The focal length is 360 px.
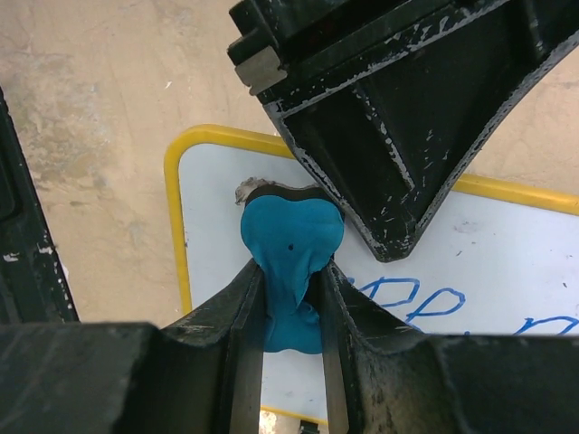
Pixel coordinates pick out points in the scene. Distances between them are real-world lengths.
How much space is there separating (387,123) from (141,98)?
0.286 meters

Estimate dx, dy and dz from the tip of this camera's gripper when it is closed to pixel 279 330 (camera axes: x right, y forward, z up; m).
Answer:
(-0.005, -0.012, -0.024)

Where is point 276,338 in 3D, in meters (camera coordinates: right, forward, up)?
(-0.008, 0.138, -0.045)

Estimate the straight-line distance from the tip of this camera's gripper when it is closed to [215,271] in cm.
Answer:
5.2

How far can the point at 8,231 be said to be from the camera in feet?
0.988

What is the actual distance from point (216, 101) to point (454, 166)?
0.254 m

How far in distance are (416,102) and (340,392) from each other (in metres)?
0.077

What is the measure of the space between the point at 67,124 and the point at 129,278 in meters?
0.152

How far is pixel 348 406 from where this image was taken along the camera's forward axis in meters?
0.075

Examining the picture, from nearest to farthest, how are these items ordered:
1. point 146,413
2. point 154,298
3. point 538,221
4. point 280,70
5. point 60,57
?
point 146,413 → point 280,70 → point 538,221 → point 154,298 → point 60,57

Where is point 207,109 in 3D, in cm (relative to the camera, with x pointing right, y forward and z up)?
(-7.9, 31.4, 10.0)

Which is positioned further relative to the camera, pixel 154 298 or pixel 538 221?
pixel 154 298

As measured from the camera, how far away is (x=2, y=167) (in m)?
0.304

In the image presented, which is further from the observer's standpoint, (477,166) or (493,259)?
(477,166)

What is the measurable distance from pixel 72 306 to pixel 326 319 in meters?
0.265

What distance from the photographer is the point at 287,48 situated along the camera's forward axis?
7.5 centimetres

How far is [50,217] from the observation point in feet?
1.002

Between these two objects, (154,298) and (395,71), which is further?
(154,298)

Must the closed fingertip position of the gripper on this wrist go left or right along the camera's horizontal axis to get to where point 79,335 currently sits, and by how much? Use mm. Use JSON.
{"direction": "left", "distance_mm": 19}

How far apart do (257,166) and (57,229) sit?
254mm

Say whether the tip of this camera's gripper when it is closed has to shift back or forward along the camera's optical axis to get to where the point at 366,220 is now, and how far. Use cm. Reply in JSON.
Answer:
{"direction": "back", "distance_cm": 2.2}

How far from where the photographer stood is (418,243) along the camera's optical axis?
149 millimetres

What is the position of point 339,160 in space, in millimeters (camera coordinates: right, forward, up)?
(13, 108, 19)

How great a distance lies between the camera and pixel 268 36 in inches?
2.73

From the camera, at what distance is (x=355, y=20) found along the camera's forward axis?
7.4cm

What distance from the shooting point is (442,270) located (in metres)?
0.155

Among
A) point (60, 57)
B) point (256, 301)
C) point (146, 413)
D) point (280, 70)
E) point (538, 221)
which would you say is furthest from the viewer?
point (60, 57)
